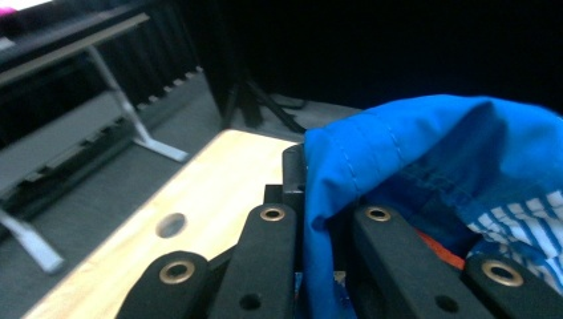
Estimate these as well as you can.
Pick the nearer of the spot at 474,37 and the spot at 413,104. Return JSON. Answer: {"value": "spot at 413,104"}
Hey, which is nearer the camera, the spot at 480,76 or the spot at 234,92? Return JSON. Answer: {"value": "spot at 480,76"}
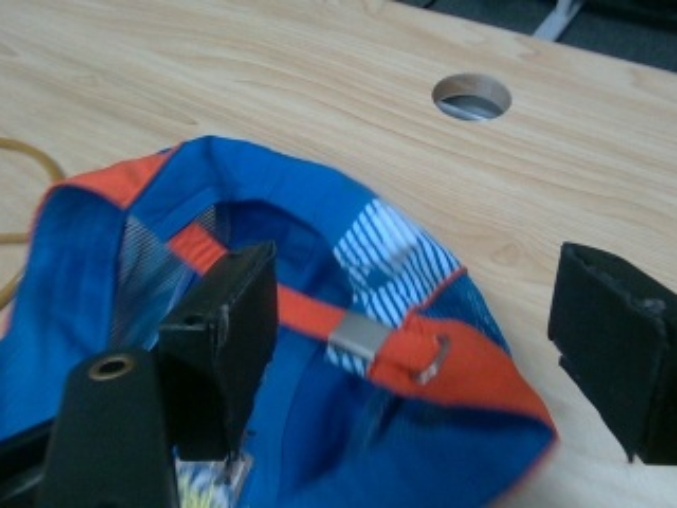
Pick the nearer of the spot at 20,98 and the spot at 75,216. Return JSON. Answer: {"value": "spot at 75,216"}
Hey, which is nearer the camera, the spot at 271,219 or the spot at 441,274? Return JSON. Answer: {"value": "spot at 441,274"}
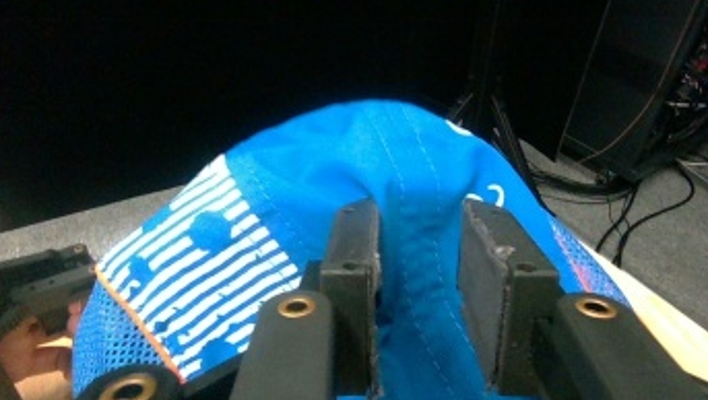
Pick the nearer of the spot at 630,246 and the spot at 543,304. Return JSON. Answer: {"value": "spot at 543,304"}
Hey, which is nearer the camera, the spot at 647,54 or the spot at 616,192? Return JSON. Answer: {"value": "spot at 647,54"}
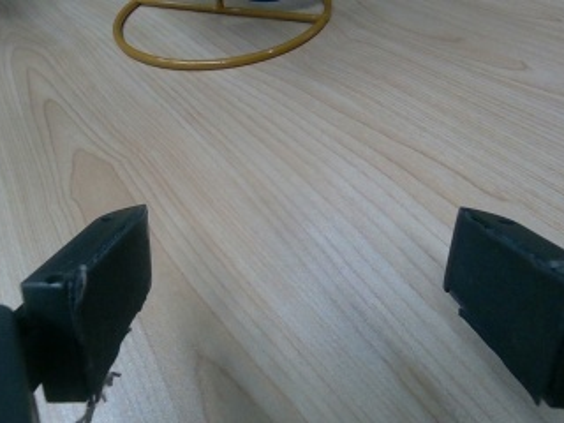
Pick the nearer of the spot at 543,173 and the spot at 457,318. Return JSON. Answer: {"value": "spot at 457,318"}
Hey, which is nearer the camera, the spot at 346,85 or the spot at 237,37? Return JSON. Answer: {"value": "spot at 346,85"}
